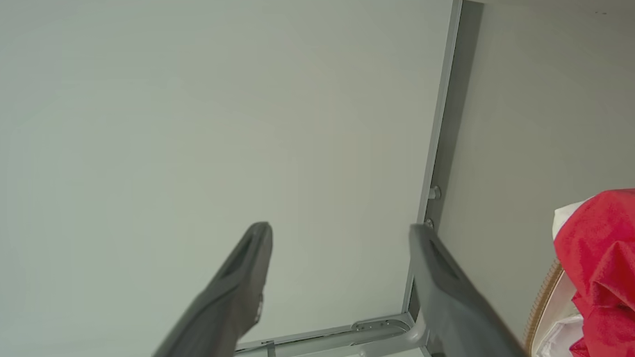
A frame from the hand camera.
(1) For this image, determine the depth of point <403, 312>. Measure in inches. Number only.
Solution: 37.4
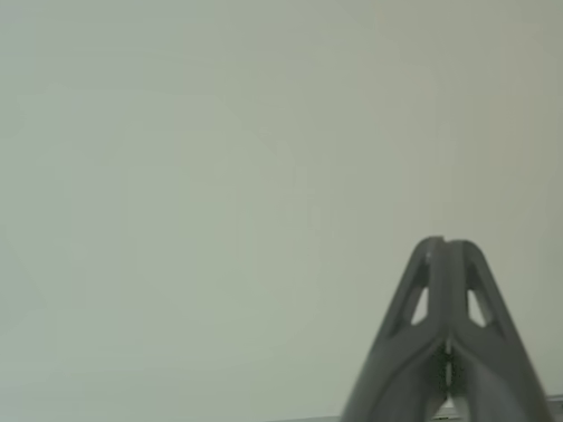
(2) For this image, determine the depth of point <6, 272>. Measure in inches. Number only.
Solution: 29.6
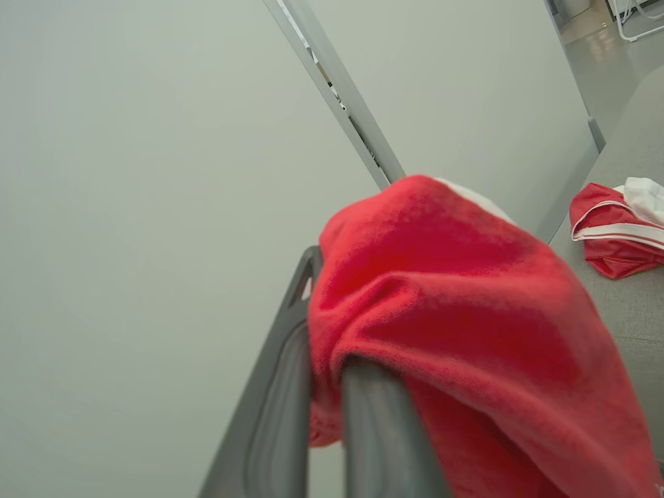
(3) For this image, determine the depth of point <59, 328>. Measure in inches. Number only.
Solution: 16.0
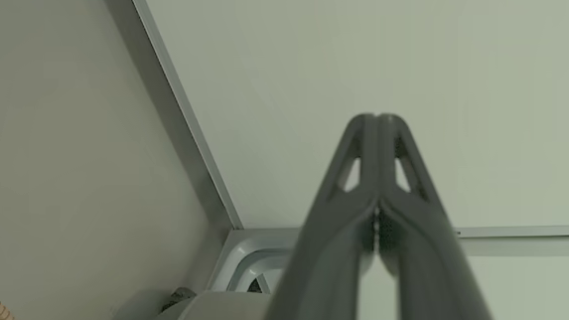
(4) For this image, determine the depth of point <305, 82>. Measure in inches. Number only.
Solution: 28.6
